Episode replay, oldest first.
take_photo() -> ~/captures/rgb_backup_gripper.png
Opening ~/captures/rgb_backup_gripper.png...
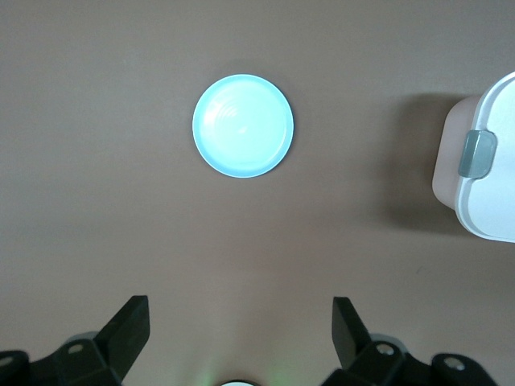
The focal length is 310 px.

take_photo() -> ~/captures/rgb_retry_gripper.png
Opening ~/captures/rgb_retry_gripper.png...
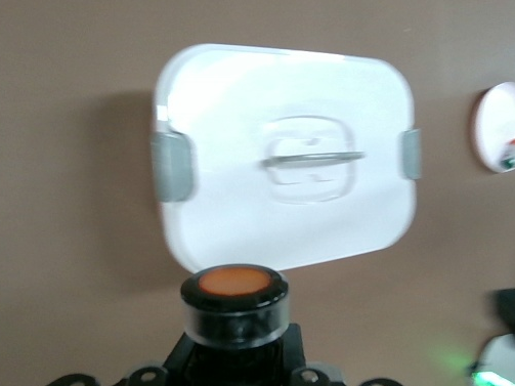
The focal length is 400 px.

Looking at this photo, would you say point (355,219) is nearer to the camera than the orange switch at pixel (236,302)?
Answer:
no
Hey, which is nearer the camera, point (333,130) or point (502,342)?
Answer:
Point (333,130) is closest.
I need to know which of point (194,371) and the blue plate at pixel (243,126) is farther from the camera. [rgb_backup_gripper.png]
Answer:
Point (194,371) is the farther one.
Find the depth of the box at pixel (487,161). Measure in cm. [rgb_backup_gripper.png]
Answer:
Somewhere near 42.1 centimeters.
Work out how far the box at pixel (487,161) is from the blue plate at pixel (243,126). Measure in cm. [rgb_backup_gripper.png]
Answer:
Straight line: 38.5 centimeters.
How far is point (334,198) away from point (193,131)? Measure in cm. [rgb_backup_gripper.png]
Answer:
Somewhere around 30.0 centimeters.
